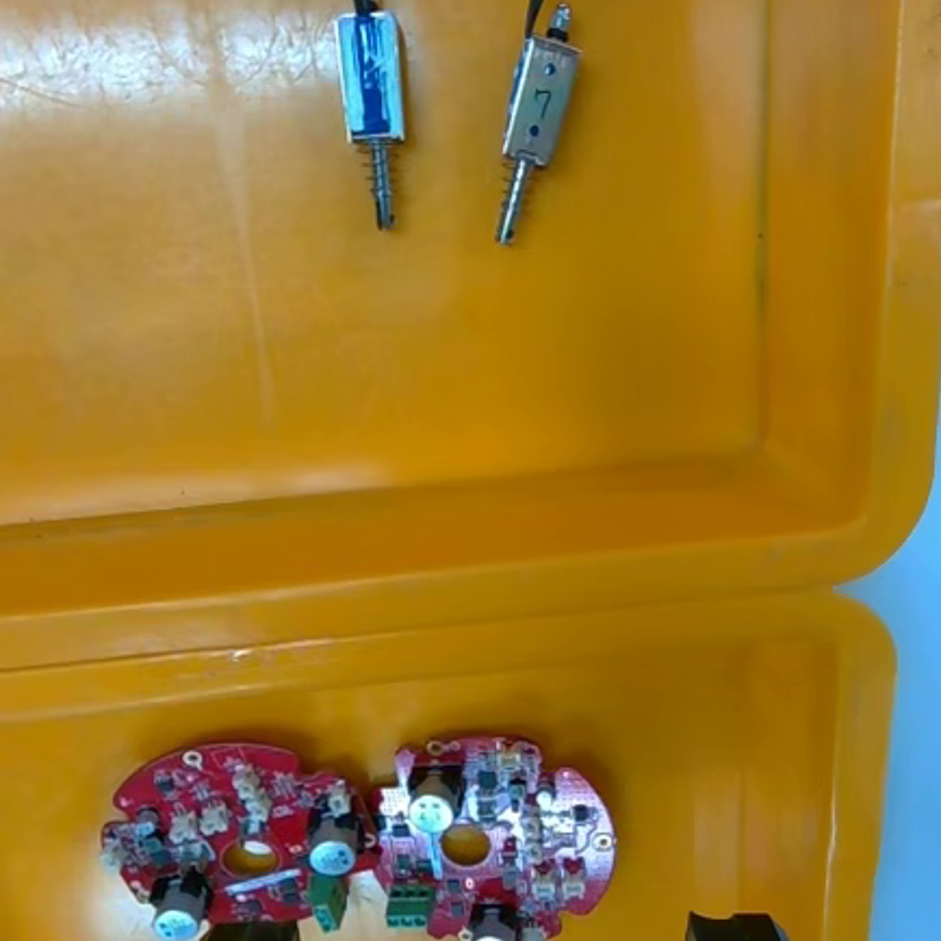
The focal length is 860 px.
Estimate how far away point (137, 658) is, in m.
0.22
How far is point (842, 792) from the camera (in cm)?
24.2
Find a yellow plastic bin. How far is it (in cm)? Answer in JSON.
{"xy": [727, 300], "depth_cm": 25.8}
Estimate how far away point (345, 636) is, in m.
0.22
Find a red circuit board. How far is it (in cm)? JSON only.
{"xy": [248, 820], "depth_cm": 29.3}
